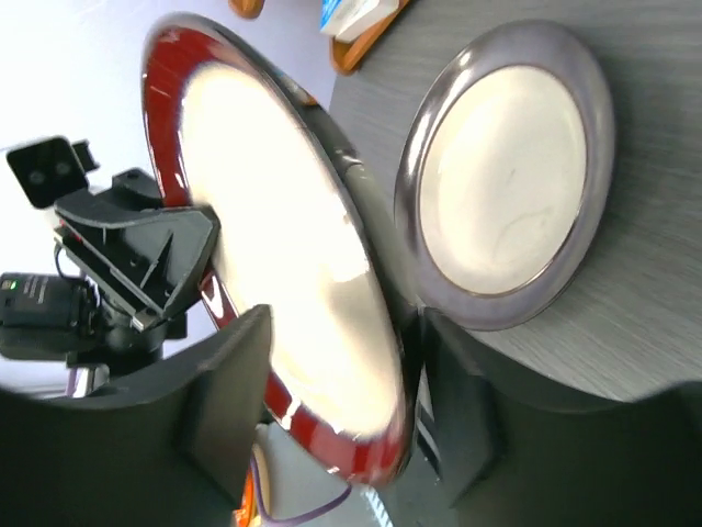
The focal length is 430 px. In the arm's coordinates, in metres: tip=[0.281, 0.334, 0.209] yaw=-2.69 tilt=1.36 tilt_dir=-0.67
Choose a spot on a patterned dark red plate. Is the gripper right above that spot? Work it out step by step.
Patterned dark red plate: at (242, 145)
Spot straight below the gripper: (661, 329)
Gap right in the image ≈ -0.037 m
Gap up in the image ≈ 0.072 m
Image right, in the arm's axes = (cos(yaw), sin(yaw)) = (cos(-2.69), sin(-2.69)) = (-0.900, -0.436)
Image up, in the arm's axes = (-sin(yaw), cos(yaw)) = (0.436, -0.900)
Move = gap right × image right + gap up × image up = -0.037 × (-0.900, -0.436) + 0.072 × (0.436, -0.900) = (0.065, -0.049) m
Target = tip + move = (0.281, 0.334) + (0.065, -0.049) = (0.346, 0.285) m
Distance to move = √(0.065² + (-0.049)²) = 0.081 m
Lined up (within 0.02 m)? 0.081 ≥ 0.02, so no
